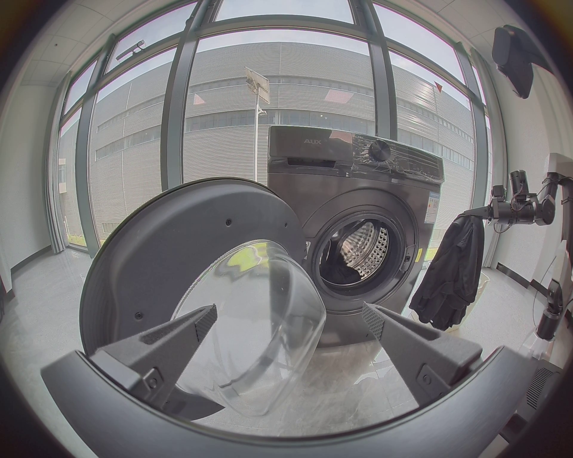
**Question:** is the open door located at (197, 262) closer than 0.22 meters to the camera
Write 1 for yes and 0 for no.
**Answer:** 1

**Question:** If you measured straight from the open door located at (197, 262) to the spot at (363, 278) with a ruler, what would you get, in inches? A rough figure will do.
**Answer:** Close to 24 inches.

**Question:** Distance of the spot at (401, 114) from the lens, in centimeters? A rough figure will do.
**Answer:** That's 82 centimeters.

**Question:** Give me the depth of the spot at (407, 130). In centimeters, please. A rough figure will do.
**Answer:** 85 centimeters, roughly.

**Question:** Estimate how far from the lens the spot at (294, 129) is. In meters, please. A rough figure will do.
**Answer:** It's 0.35 meters away.

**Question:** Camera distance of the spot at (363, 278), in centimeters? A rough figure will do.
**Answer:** Approximately 58 centimeters.

